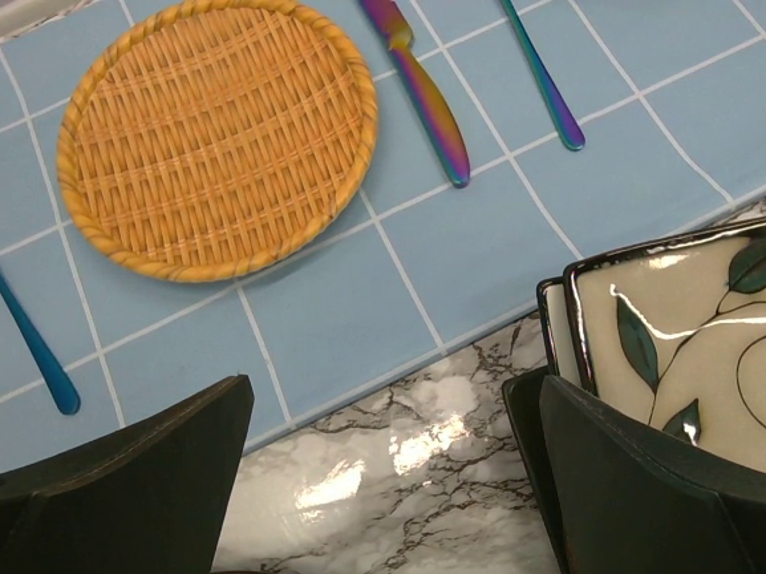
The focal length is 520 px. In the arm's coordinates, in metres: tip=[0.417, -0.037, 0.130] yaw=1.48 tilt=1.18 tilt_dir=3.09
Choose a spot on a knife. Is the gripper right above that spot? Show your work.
Knife: at (390, 23)
Spot straight below the gripper: (424, 432)
Error right in the picture ≈ -0.018 m
Error up in the picture ≈ 0.239 m
Picture right, in the arm's axes = (cos(yaw), sin(yaw)) = (cos(1.48), sin(1.48)) = (0.091, 0.996)
Picture up, in the arm's axes = (-sin(yaw), cos(yaw)) = (-0.996, 0.091)
Move = error right * picture right + error up * picture up = -0.018 * (0.091, 0.996) + 0.239 * (-0.996, 0.091) = (-0.240, 0.004) m
Target = tip + move = (0.417, -0.037) + (-0.240, 0.004) = (0.177, -0.033) m
Length of the move = sqrt((-0.240)^2 + 0.004^2) = 0.240 m
Lined up (within 0.02 m)? 0.240 >= 0.02, so no
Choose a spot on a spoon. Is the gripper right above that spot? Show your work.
Spoon: at (60, 384)
Spot straight below the gripper: (424, 432)
Error right in the picture ≈ -0.193 m
Error up in the picture ≈ 0.026 m
Picture right, in the arm's axes = (cos(yaw), sin(yaw)) = (cos(1.48), sin(1.48)) = (0.091, 0.996)
Picture up, in the arm's axes = (-sin(yaw), cos(yaw)) = (-0.996, 0.091)
Move = error right * picture right + error up * picture up = -0.193 * (0.091, 0.996) + 0.026 * (-0.996, 0.091) = (-0.043, -0.190) m
Target = tip + move = (0.417, -0.037) + (-0.043, -0.190) = (0.374, -0.227) m
Length of the move = sqrt((-0.043)^2 + (-0.190)^2) = 0.195 m
Lined up (within 0.02 m)? 0.195 >= 0.02, so no
